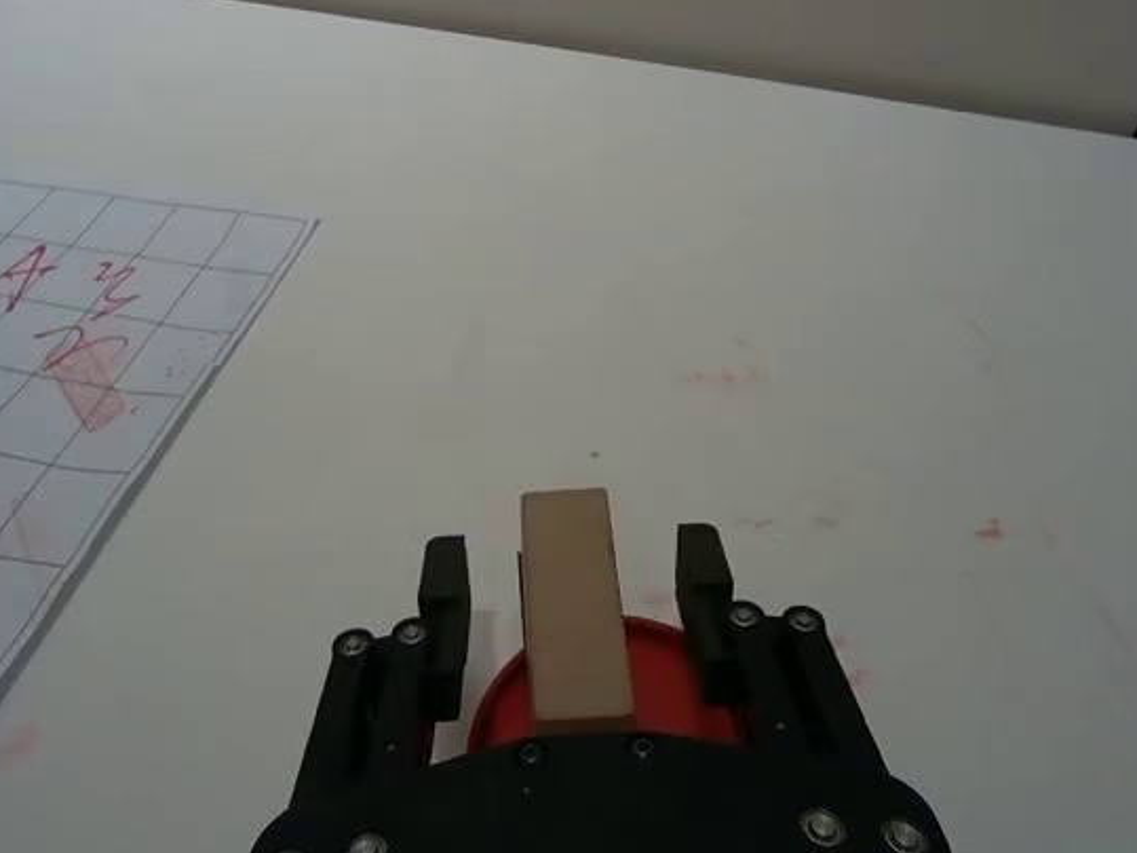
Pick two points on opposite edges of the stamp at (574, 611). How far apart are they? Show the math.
True size ≈ 1.8 cm
Edges: (524, 617), (621, 606)
Size in the image = √((621 − 524)² + (617 − 606)²) = 98 px
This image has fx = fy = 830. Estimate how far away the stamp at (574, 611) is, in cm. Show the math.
Depth = focal length × true size ÷ size in the image = 830 × 1.8 ÷ 98 = 15.2 cm
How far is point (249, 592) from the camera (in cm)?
19.7
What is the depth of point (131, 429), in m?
0.23
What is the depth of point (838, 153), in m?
0.33
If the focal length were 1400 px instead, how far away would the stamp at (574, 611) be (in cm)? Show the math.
Depth = focal length × true size ÷ size in the image = 1400 × 1.8 ÷ 98 = 25.7 cm
